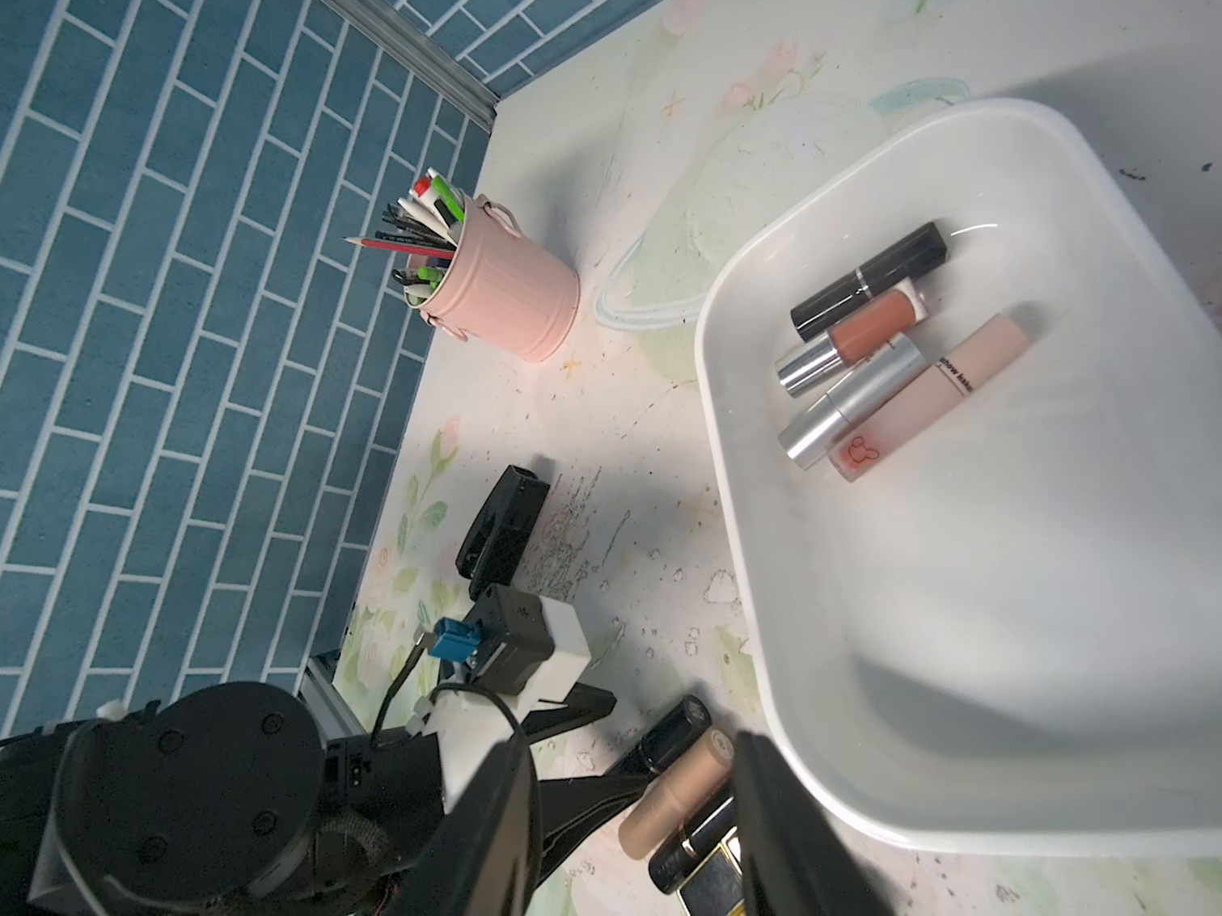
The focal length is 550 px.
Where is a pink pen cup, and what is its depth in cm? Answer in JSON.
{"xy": [508, 294], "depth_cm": 44.0}
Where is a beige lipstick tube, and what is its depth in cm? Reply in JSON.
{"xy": [999, 341], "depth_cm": 24.4}
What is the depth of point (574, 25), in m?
0.61
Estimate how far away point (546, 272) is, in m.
0.46
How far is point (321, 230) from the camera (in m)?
0.66
